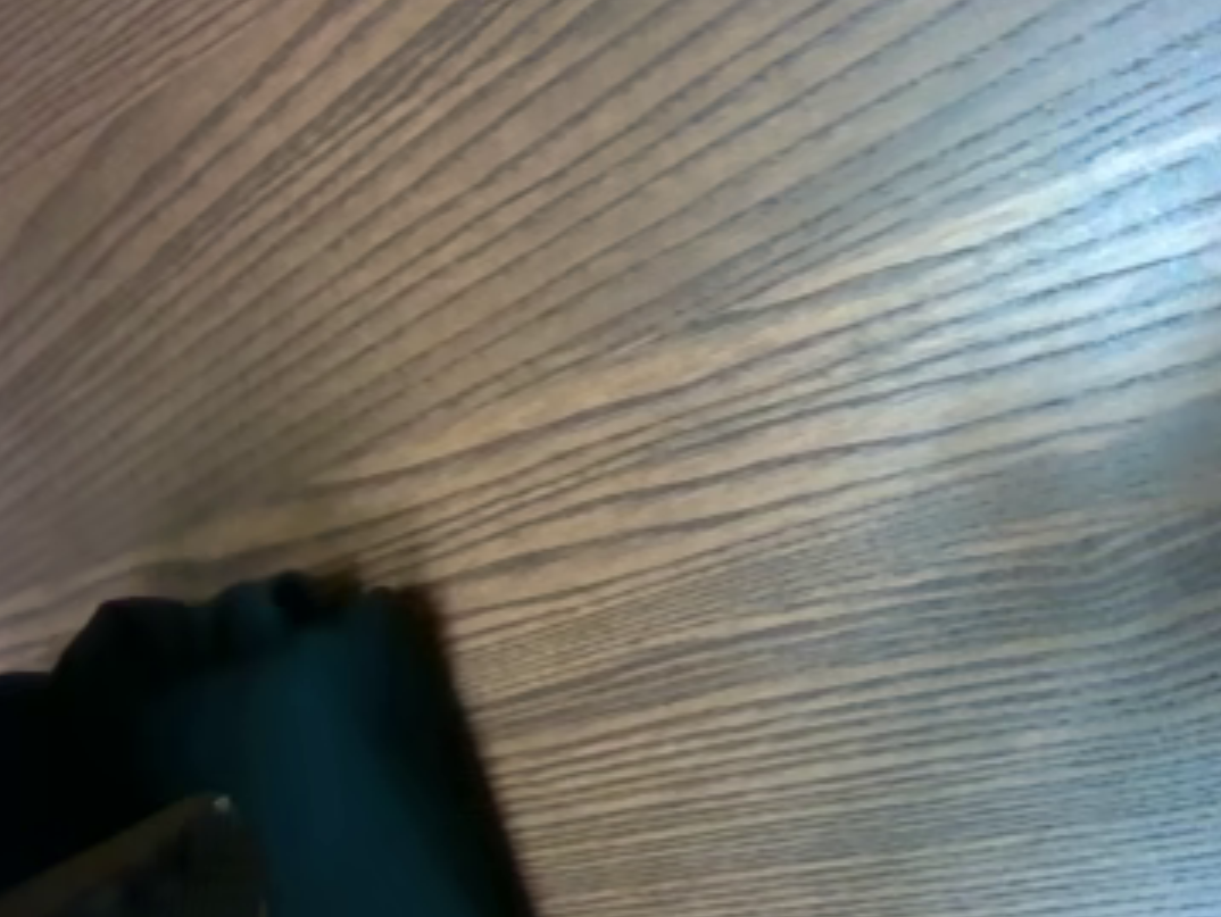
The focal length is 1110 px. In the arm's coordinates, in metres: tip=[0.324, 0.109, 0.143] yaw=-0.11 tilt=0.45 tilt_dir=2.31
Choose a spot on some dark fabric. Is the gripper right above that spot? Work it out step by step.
Dark fabric: at (281, 697)
Spot straight below the gripper: (1023, 527)
Error right in the picture ≈ -0.168 m
Error up in the picture ≈ -0.048 m
Picture right, in the arm's axes = (cos(yaw), sin(yaw)) = (cos(-0.11), sin(-0.11)) = (0.994, -0.110)
Picture up, in the arm's axes = (-sin(yaw), cos(yaw)) = (0.110, 0.994)
Move = error right * picture right + error up * picture up = -0.168 * (0.994, -0.110) + (-0.048) * (0.110, 0.994) = (-0.172, -0.029) m
Goal = tip + move = (0.324, 0.109) + (-0.172, -0.029) = (0.152, 0.080) m
Distance to move = sqrt((-0.172)^2 + (-0.029)^2) = 0.174 m
Lined up (within 0.02 m)? 0.174 >= 0.02, so no
